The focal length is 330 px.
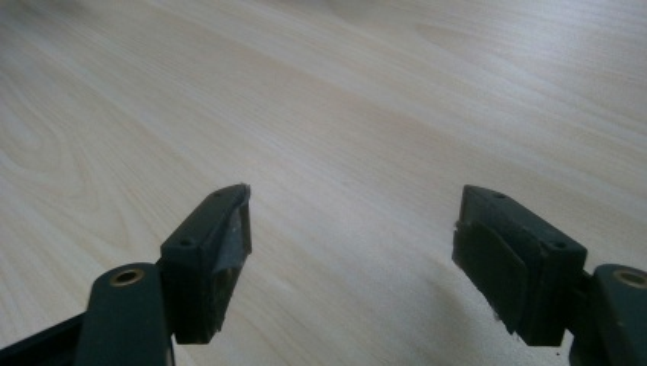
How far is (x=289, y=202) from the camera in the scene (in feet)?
0.493

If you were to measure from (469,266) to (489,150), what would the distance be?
7.6cm

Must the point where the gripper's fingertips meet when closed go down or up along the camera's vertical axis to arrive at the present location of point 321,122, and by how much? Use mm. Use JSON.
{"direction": "up", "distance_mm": 38}

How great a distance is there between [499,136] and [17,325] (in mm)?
224

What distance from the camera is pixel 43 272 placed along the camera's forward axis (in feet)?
0.492

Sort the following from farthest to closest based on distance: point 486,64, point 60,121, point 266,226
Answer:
point 60,121 > point 486,64 > point 266,226

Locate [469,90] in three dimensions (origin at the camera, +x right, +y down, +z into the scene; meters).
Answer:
(0.074, -0.047, 0.168)

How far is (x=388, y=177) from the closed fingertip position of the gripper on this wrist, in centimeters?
4.3

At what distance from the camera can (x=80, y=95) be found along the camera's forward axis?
0.705 ft

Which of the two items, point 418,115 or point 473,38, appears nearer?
point 418,115

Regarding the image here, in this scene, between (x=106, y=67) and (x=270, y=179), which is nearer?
(x=270, y=179)

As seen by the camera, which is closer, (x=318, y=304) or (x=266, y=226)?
(x=318, y=304)

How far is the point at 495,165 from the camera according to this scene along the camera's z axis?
0.473 feet

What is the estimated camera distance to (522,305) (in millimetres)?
70

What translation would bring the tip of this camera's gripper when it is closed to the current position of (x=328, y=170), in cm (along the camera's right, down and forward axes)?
(-0.6, -1.2, 4.3)

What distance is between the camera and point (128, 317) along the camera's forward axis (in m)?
0.053

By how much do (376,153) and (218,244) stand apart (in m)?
0.100

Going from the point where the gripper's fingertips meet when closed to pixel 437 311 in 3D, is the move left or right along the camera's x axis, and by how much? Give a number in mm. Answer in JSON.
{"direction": "right", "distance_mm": 32}

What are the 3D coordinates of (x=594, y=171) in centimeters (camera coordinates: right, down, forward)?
(11.2, -0.5, 13.6)

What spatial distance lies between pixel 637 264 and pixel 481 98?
0.300ft

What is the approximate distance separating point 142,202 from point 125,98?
0.084 meters

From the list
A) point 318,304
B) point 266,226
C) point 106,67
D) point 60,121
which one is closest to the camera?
point 318,304

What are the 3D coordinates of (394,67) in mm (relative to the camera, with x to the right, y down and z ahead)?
(40, -64, 184)

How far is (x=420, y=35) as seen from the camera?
19.5 cm

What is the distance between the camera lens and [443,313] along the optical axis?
117 millimetres

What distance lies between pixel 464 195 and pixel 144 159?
160 mm

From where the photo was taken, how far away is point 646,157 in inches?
5.34
